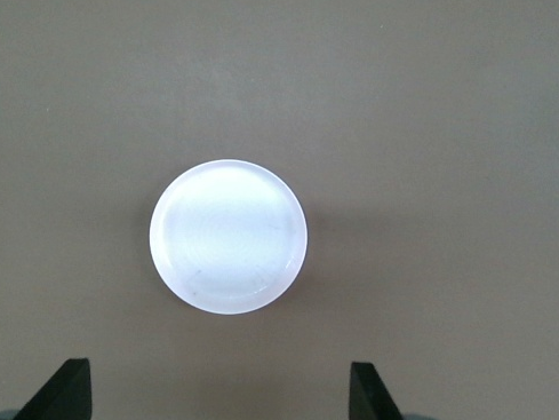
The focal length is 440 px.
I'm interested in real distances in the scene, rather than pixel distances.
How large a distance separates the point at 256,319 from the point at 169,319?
0.109m

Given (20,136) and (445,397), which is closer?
(20,136)

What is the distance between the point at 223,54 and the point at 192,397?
426 millimetres

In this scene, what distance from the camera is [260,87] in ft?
1.692

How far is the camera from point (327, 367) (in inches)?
22.36

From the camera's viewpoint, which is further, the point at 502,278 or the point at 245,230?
the point at 502,278

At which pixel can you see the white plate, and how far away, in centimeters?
(229, 235), 53.1 centimeters

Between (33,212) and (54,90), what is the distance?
146 mm

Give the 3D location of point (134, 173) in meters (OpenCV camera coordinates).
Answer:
(-0.173, -0.044, 0.517)

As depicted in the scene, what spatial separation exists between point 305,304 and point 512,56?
0.385m

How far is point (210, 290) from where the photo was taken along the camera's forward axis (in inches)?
21.13

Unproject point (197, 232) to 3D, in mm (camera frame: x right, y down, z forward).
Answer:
(-99, 27, 527)

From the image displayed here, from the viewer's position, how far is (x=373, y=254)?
0.554 metres

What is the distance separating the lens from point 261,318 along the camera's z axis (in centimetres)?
55.3

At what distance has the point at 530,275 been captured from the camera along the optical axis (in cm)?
57.4

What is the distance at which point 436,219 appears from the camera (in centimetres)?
55.4

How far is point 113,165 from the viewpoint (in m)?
0.514

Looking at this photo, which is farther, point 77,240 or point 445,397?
point 445,397
